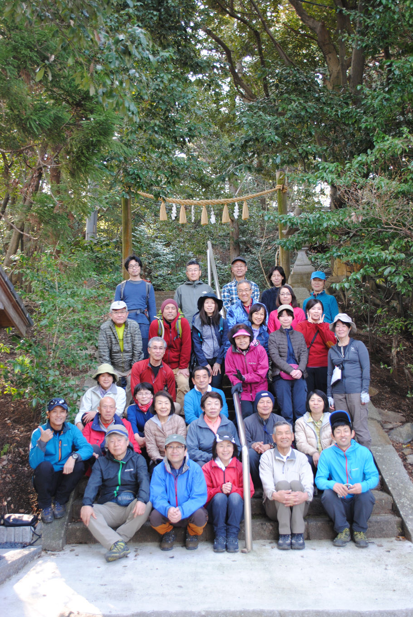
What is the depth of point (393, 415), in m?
5.89
